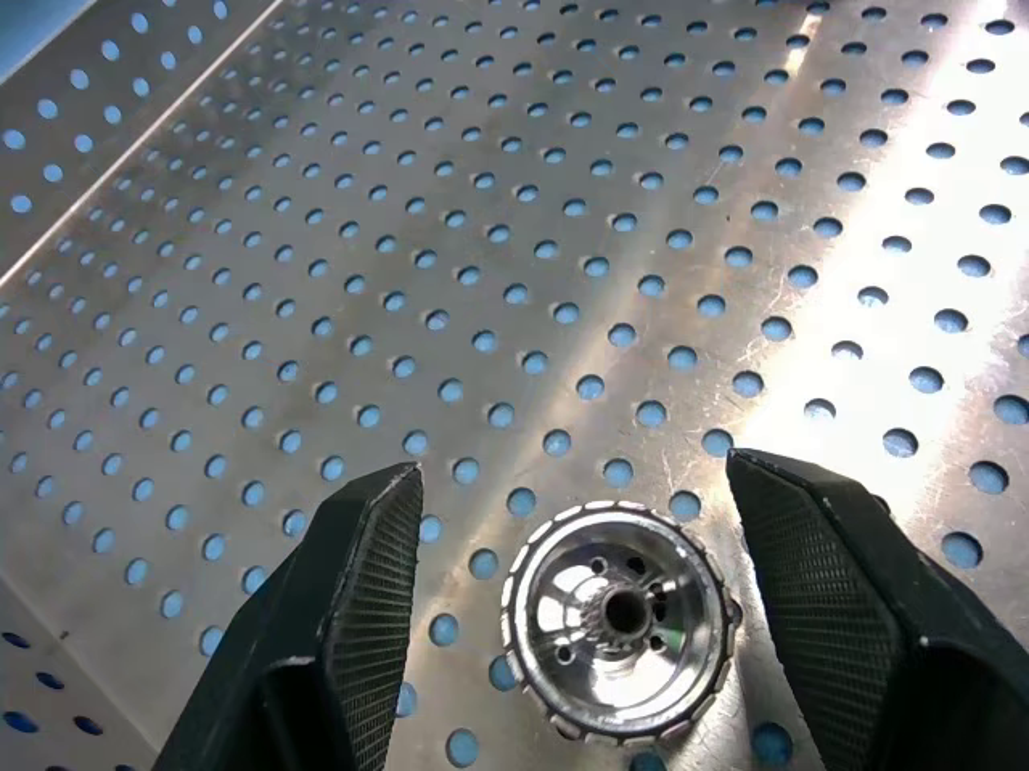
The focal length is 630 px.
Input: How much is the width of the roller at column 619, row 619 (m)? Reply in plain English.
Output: In reality, the roller at column 619, row 619 is 0.039m wide.
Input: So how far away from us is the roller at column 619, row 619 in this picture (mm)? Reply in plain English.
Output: In this image, the depth of the roller at column 619, row 619 is roughly 110mm.
